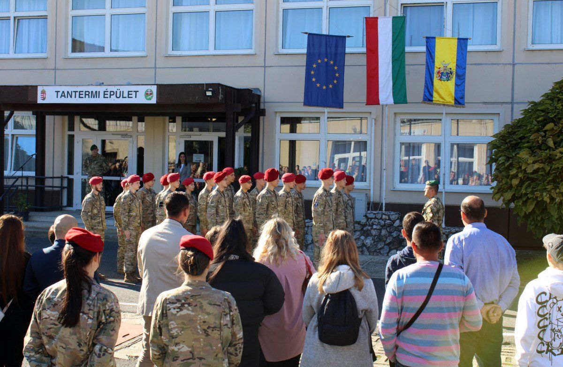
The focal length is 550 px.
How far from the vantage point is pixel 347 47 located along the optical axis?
13.6 meters

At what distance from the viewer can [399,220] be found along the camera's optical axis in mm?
12234

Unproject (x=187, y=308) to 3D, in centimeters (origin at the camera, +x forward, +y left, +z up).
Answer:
(308, 53, -70)

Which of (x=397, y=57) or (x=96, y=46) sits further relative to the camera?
(x=96, y=46)

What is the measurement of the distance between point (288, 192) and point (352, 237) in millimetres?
6304

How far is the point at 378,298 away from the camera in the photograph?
805 centimetres

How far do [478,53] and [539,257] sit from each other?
4813 millimetres

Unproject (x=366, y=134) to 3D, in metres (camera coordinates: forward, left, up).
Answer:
(13.46, -2.09, 1.20)

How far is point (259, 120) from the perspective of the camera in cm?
1385

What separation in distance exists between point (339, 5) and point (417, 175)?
4.64 m

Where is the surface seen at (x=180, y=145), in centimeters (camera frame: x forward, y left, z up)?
(1501, 278, 106)

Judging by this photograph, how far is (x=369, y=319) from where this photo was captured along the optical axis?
359 centimetres

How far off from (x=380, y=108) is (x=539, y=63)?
12.2 ft

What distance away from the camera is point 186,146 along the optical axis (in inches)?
591

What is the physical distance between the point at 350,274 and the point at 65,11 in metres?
14.6

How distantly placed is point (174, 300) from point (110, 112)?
13.1 meters

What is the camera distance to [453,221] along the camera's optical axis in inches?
502

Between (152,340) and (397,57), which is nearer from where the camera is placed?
(152,340)

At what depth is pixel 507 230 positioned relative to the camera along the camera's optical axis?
40.9 feet

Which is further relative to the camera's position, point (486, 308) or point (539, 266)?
point (539, 266)

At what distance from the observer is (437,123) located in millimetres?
13203

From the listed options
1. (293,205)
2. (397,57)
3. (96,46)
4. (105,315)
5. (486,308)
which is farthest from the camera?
(96,46)

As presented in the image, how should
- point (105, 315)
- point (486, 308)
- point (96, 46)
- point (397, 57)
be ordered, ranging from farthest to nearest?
point (96, 46), point (397, 57), point (486, 308), point (105, 315)
